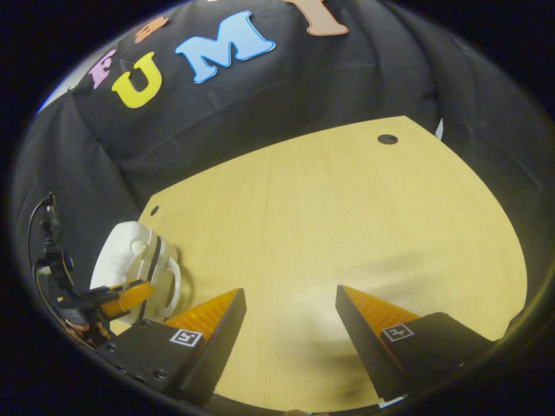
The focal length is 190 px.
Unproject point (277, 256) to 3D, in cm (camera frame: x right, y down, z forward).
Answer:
(-0.1, 9.0, 29.5)

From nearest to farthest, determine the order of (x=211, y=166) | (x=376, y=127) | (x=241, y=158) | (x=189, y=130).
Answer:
(x=376, y=127)
(x=241, y=158)
(x=189, y=130)
(x=211, y=166)

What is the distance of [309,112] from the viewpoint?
1.872ft

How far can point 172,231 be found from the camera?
466mm

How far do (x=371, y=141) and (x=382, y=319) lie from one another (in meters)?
0.44

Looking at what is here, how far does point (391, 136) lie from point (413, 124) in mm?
126

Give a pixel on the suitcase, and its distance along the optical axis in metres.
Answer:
[134,260], 0.227 metres

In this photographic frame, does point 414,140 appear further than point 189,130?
No

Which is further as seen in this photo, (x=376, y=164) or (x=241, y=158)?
(x=241, y=158)

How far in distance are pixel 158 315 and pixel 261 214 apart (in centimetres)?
32.4

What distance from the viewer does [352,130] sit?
0.45 meters

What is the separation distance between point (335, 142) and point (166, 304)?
0.59 meters

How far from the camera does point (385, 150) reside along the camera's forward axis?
1.162ft

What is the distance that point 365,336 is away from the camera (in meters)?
0.07

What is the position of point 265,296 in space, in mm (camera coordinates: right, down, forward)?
(-21, 154, 255)

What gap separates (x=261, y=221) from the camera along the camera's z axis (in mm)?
359

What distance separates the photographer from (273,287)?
0.26 metres

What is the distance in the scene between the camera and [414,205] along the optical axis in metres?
0.25
